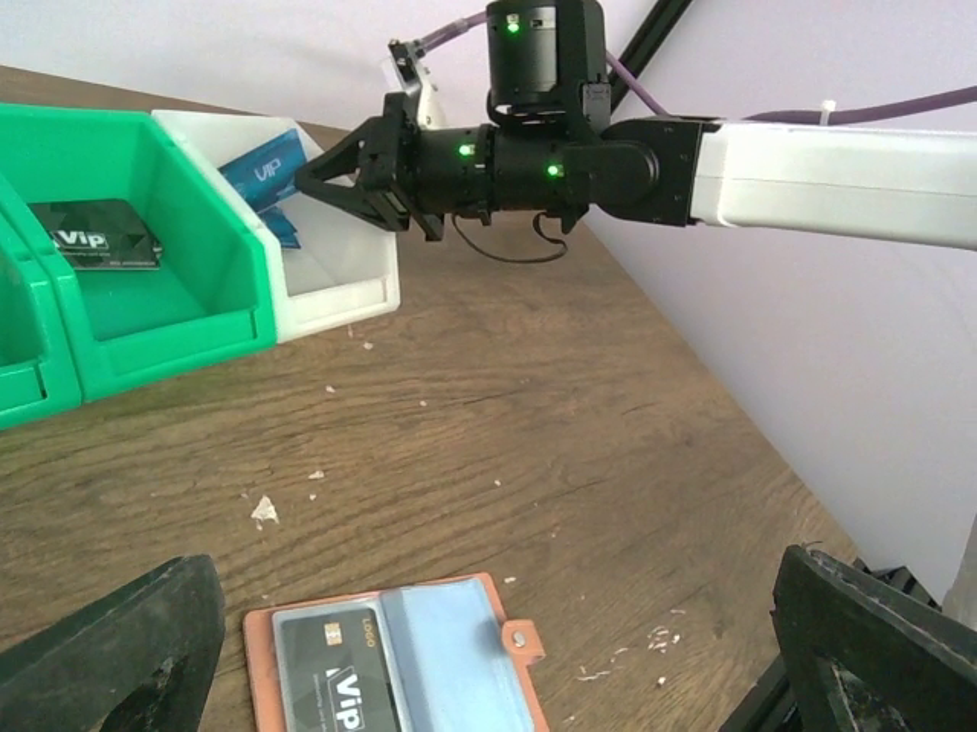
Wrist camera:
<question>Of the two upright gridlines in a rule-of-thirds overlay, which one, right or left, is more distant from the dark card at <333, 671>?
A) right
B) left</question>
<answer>A</answer>
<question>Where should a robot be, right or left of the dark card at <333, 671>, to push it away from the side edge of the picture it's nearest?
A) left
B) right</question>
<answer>A</answer>
